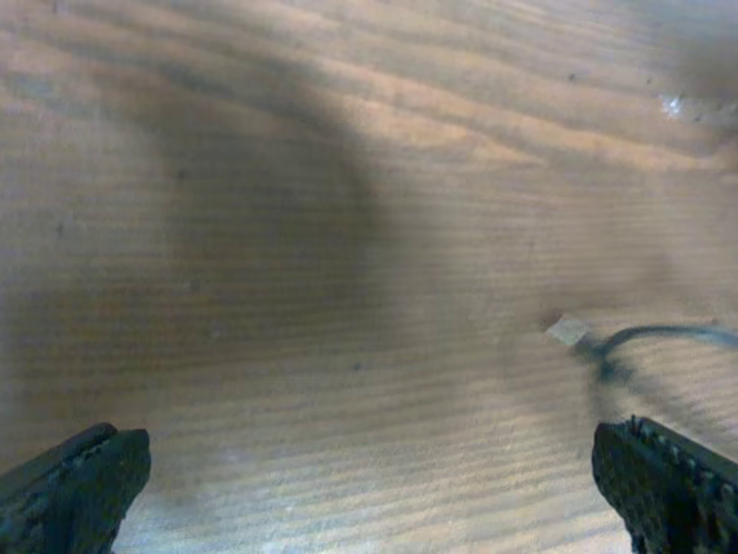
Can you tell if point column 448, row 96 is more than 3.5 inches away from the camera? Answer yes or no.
yes
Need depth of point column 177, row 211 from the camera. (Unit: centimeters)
Its depth is about 15.9 centimeters.
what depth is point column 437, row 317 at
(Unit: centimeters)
Maybe 19.1 centimeters.
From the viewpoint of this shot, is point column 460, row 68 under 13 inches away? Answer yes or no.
yes
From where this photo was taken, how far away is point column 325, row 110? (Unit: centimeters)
Estimated at 18.9 centimeters.
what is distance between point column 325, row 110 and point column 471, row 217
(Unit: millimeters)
I'd say 73 millimeters.
